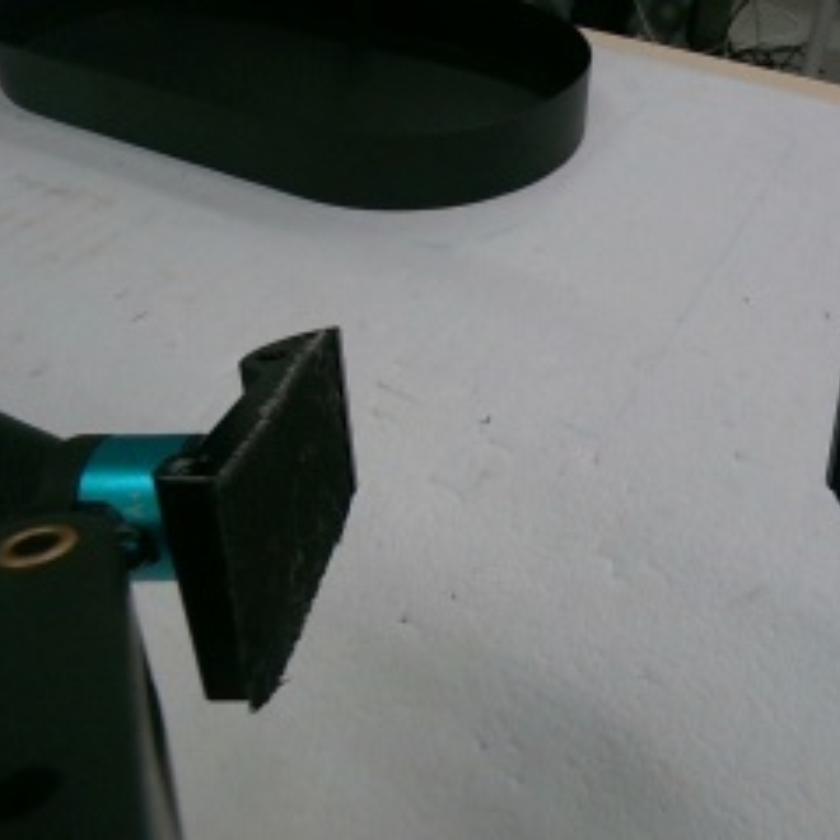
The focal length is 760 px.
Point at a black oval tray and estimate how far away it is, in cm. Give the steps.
Location: (369, 103)
Opposite edges: (26, 105), (586, 105)
Size in the image = 586 − 26 = 560 px
Real size ≈ 24.1 cm
Depth = focal length × real size / size in the image = 760 × 24.1 / 560 = 32.7 cm
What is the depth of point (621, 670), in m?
0.159
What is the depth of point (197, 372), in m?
0.219
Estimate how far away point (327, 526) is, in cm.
10.0
